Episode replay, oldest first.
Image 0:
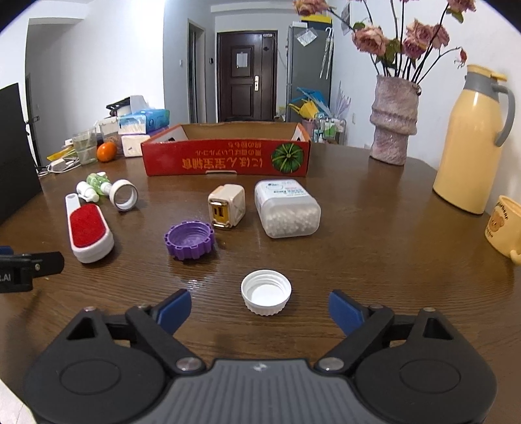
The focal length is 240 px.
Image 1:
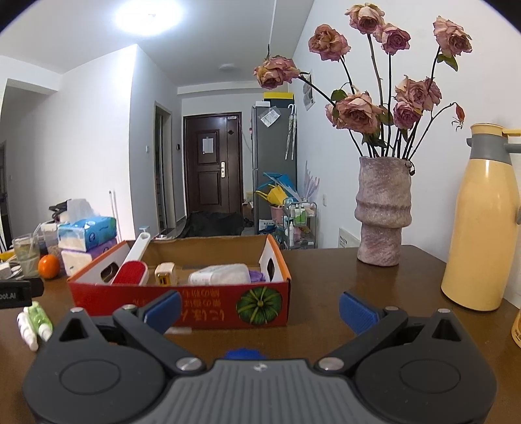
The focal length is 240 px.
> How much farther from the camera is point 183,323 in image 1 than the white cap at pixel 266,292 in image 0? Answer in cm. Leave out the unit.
10.2
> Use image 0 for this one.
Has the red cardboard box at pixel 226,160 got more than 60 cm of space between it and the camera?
No.
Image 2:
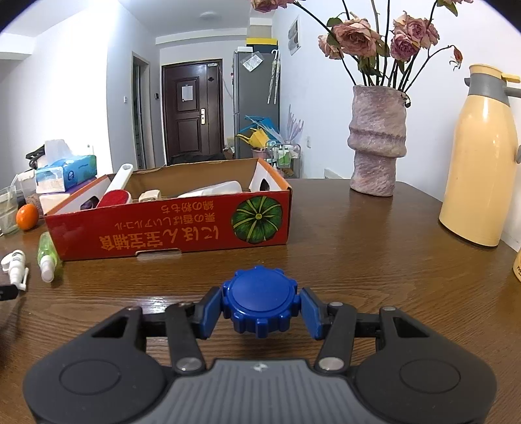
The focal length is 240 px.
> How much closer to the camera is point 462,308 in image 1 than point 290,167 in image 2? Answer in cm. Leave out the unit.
174.1
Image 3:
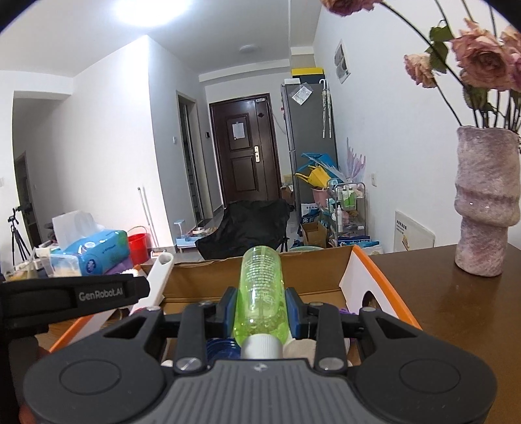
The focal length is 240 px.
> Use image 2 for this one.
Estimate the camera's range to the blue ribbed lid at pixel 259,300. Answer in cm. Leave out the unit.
12.7
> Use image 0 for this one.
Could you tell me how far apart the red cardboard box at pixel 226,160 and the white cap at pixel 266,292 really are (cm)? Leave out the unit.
30.6
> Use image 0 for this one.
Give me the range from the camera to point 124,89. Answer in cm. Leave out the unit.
229.0
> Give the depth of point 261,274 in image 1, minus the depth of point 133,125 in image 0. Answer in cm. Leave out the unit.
-11.5
